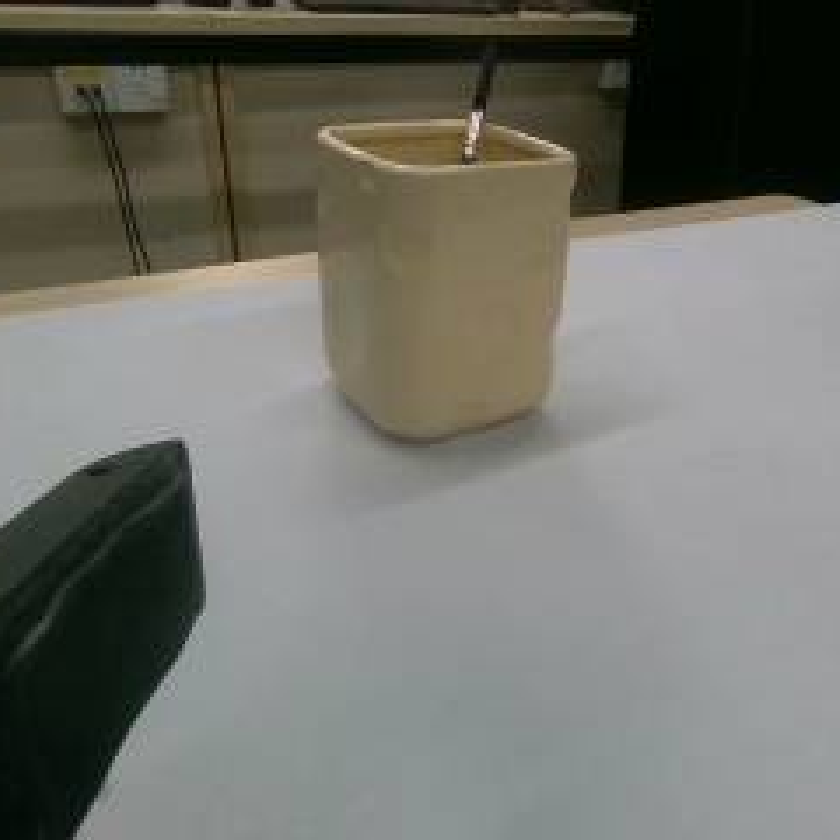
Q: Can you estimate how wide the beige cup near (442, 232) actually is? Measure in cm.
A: 9.3 cm
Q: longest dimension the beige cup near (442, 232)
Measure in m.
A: 0.135 m
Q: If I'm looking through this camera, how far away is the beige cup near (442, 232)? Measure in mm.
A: 255 mm
